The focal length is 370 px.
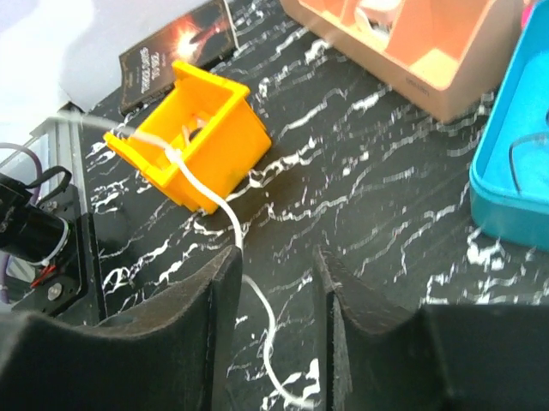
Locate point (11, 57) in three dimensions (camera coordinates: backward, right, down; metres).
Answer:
(-0.608, -0.415, -0.234)

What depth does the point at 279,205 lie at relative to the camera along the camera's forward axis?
358mm

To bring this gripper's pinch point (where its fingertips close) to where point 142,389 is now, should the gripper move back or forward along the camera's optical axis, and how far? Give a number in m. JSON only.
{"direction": "back", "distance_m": 0.093}

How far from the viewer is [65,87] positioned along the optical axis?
665 mm

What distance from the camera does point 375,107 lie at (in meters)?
0.366

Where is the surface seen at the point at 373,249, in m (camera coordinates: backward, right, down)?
(-0.292, 0.079, 0.035)

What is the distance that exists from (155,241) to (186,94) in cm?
18.8

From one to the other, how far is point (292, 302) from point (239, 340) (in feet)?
0.178

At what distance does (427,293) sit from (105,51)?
0.644 m

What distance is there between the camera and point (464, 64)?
278 millimetres

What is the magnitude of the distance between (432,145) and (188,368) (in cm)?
29.9

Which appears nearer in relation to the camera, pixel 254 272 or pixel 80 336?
pixel 80 336

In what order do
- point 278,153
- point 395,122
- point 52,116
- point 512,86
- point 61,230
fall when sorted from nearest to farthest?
point 512,86 < point 395,122 < point 278,153 < point 61,230 < point 52,116

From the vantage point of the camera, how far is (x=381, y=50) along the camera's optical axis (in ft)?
1.165

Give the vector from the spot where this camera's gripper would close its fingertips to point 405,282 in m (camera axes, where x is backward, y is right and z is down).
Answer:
(-0.119, 0.096, 0.038)

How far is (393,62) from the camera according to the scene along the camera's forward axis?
0.332m

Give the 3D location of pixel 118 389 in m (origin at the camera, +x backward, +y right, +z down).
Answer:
(-0.052, -0.021, 0.025)

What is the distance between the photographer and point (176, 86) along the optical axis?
467 mm

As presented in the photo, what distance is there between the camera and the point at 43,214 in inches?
17.61

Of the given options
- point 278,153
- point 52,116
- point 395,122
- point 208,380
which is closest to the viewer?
point 208,380

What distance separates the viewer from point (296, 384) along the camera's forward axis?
10.54 inches

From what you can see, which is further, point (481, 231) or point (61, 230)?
point (61, 230)

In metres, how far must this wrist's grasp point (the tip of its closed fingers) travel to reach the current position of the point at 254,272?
0.189

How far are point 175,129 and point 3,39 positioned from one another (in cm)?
34.6

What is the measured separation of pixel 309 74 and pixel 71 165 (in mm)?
392

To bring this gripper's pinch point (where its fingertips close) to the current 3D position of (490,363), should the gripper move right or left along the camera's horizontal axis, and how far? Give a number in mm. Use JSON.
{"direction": "right", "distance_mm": 18}
